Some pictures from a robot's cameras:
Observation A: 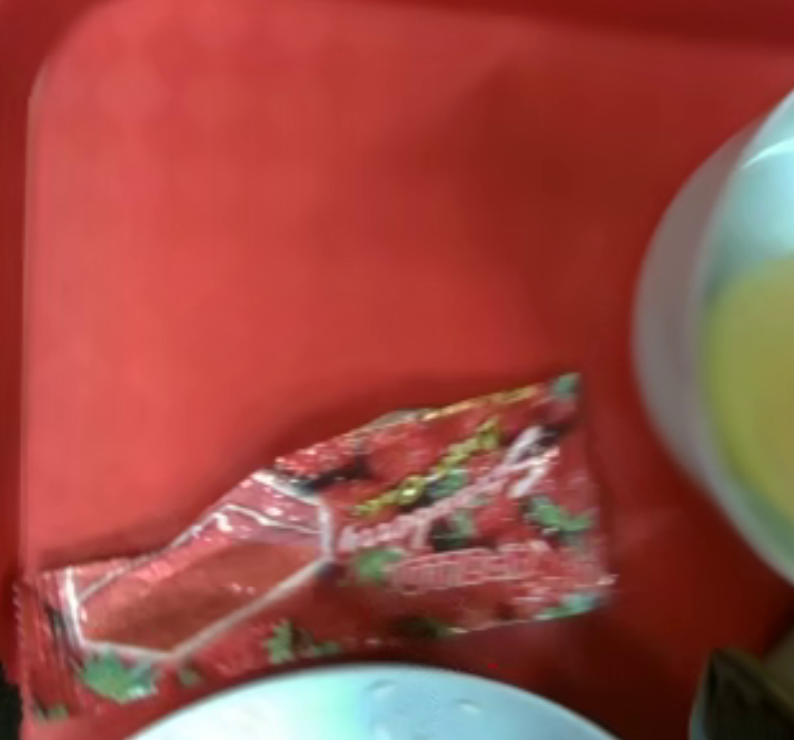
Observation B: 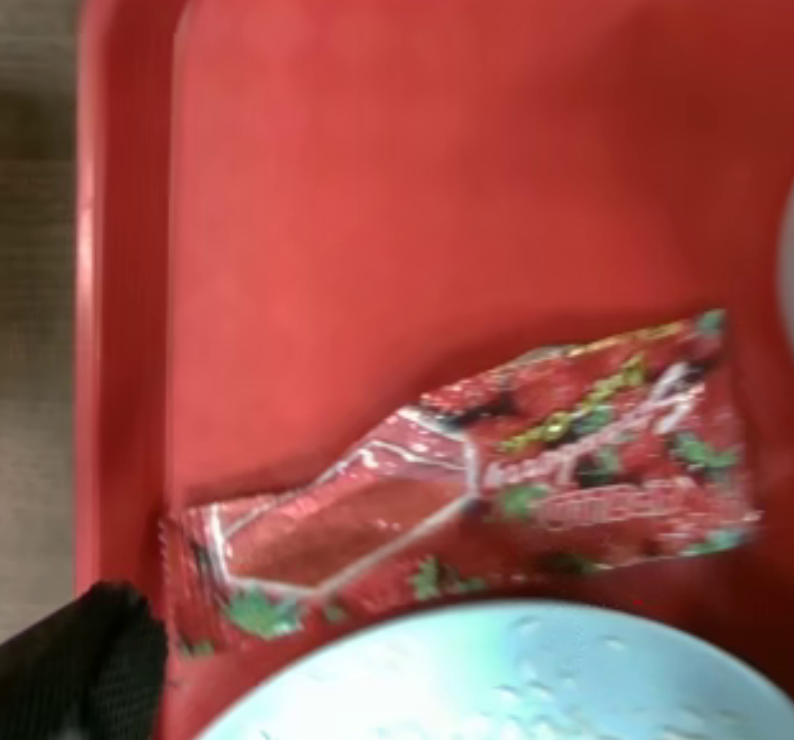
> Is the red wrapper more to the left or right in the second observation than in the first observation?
Right
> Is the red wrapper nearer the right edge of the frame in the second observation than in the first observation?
Yes
